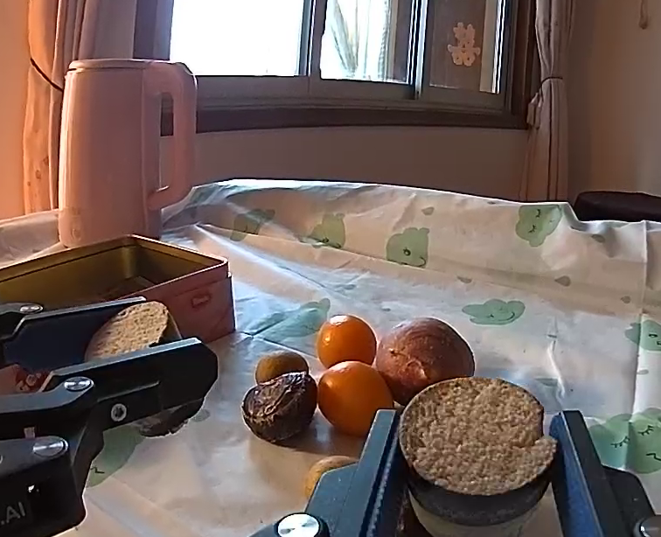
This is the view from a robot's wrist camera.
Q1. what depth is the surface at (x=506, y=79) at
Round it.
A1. Approximately 2.3 m.

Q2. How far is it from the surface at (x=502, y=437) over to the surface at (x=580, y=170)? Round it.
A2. approx 2.7 m

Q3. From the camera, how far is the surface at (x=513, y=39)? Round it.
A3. It's roughly 2.2 m from the lens.

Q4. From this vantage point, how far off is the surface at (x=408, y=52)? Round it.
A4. Its depth is about 1.9 m.

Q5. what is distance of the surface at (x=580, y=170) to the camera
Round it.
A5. I'd estimate 2.5 m.

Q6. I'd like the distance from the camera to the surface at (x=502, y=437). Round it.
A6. Looks like 0.1 m.

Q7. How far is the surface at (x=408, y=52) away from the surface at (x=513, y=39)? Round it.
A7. About 0.6 m apart.

